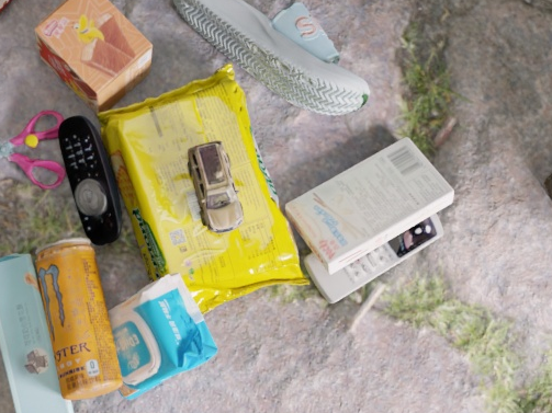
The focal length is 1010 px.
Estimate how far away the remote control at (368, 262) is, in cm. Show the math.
Opposite edges: (307, 275), (443, 231)
Physical size across the view ≈ 15.1 cm
Apparent size = √((443 − 307)² + (275 − 231)²) = 143 px
Distance from the camera = focal length × physical size ÷ apparent size = 1010 × 15.1 ÷ 143 = 106.7 cm
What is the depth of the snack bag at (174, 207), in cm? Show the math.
Opposite edges: (163, 93), (234, 299)
Physical size across the view ≈ 22.5 cm
Apparent size = √((234 − 163)² + (299 − 93)²) = 218 px
Distance from the camera = focal length × physical size ÷ apparent size = 1010 × 22.5 ÷ 218 = 104.2 cm
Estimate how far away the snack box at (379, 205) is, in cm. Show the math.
Opposite edges: (305, 242), (435, 166)
Physical size across the view ≈ 15.7 cm
Apparent size = √((435 − 305)² + (242 − 166)²) = 151 px
Distance from the camera = focal length × physical size ÷ apparent size = 1010 × 15.7 ÷ 151 = 105.0 cm
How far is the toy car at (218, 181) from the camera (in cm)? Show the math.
Opposite edges: (203, 143), (226, 232)
Physical size across the view ≈ 9.0 cm
Apparent size = √((226 − 203)² + (232 − 143)²) = 92 px
Distance from the camera = focal length × physical size ÷ apparent size = 1010 × 9.0 ÷ 92 = 98.8 cm
